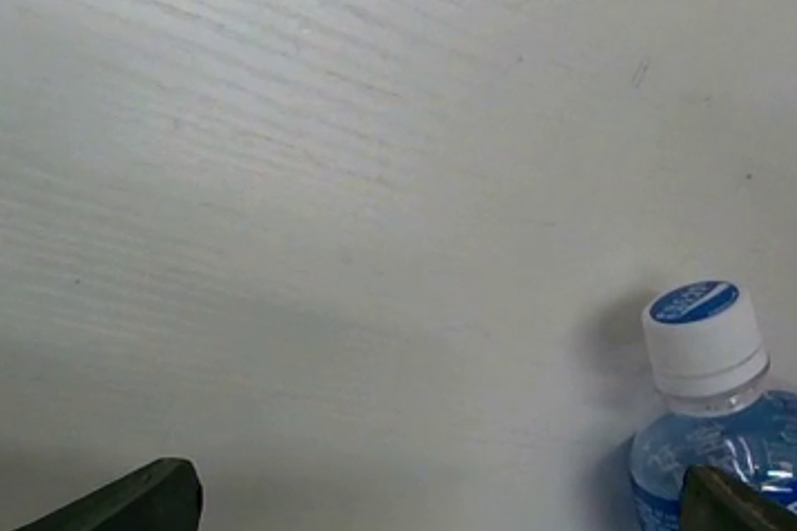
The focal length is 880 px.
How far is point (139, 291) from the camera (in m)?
0.20
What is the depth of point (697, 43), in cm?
24.8
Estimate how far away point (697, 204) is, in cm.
26.4
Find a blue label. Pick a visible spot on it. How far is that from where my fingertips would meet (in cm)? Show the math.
Where the fingertips would meet: at (433, 482), depth ≈ 14.9 cm
Blue label: at (693, 302), depth ≈ 23.5 cm
Forward = object depth - fingertip depth = 23.5 - 14.9 = 8.6 cm
Right of the fingertips ≈ 6.6 cm
Down from the fingertips ≈ -3.8 cm
Total distance = √(forward² + right² + down²) = √(8.6² + 6.6² + (-3.8)²) = 11.5 cm
